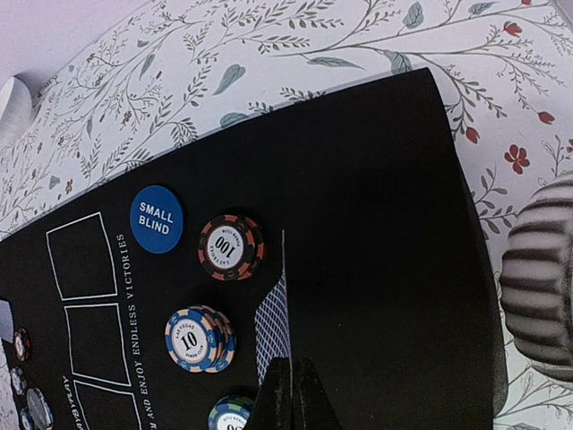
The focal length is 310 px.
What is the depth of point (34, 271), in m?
0.260
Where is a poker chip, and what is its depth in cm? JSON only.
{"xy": [231, 411], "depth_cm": 15.6}
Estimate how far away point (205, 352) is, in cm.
16.1
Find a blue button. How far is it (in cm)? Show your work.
Location: (156, 215)
Endpoints: (156, 185), (156, 253)
Span in the image = 253 - 185 = 68 px
True span: about 4.8 cm
Depth = focal length * true span / span in the image = 310 * 4.8 / 68 = 21.9 cm
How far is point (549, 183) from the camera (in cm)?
13.0
